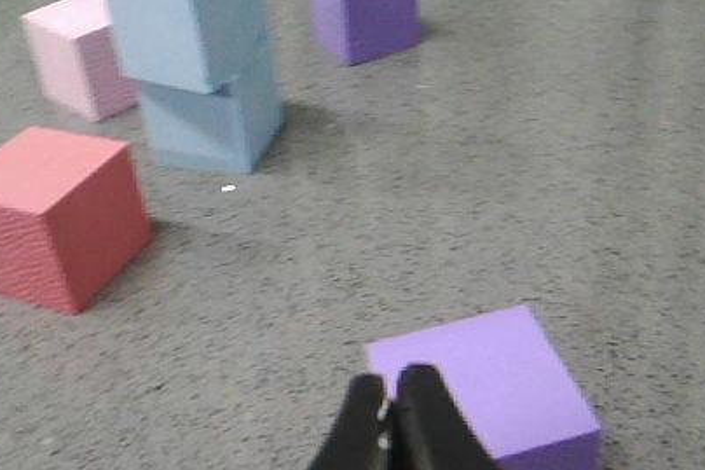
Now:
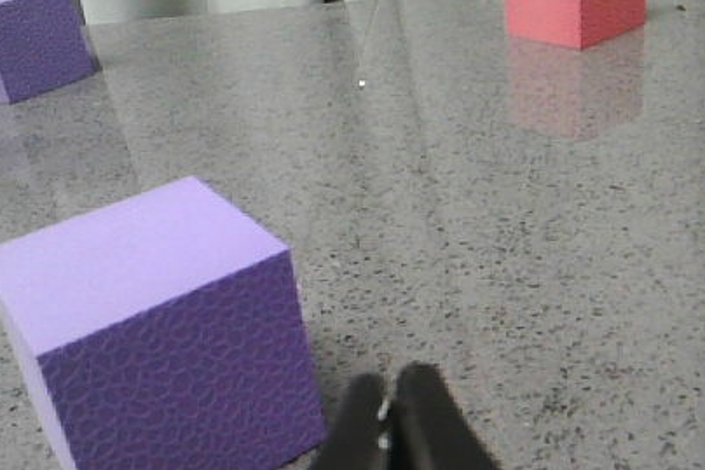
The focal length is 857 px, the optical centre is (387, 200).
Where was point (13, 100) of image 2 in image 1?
[352, 63]
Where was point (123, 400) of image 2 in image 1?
out of view
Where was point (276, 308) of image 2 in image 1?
[577, 463]
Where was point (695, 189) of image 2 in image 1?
out of view
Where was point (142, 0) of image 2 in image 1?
out of view
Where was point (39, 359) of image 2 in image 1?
out of view
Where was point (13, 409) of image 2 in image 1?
hidden
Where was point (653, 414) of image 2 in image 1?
out of view
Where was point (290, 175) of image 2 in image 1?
[584, 230]
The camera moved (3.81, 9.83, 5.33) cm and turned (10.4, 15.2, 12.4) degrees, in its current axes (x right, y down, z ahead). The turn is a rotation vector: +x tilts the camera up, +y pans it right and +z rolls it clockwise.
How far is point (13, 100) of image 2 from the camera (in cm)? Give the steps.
Match in image 1: (352, 63)
Lens distortion: small
Without the rotation = (352, 63) rotated by (-10.4, -15.2, -12.4) degrees = (106, 253)
Parallax in y = 253 − 100 = 153 px
Pixels from centre = 253 − 200 = 53 px
Depth = (focal length × move down − pixels from centre × move ahead) / parallax = (857 × 9.83 − 53 × 5.33) / 153 = (8424.31 − 282.49) / 153 = 8141.82 / 153 = 53.2 cm
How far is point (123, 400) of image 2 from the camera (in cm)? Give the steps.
Match in image 1: out of view, so can't triangulate
Estimated depth ≈ 19.4 cm
